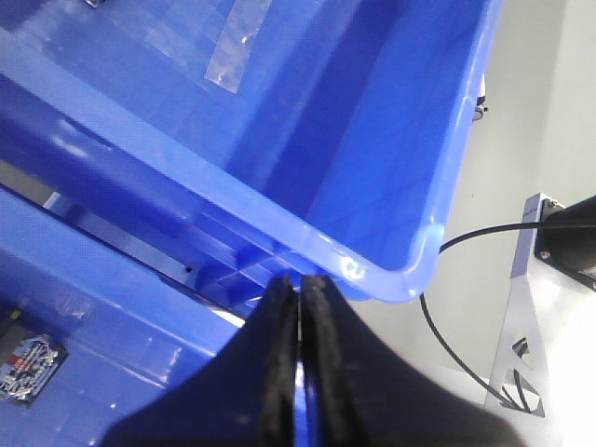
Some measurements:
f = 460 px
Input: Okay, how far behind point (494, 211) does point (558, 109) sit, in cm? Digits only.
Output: 33.5
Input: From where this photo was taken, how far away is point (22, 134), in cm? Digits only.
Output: 18.2
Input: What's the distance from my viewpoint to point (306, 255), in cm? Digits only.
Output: 19.5
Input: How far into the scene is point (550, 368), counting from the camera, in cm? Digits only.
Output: 49.2
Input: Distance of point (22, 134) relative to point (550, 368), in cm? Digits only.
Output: 53.0
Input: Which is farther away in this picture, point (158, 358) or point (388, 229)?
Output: point (158, 358)
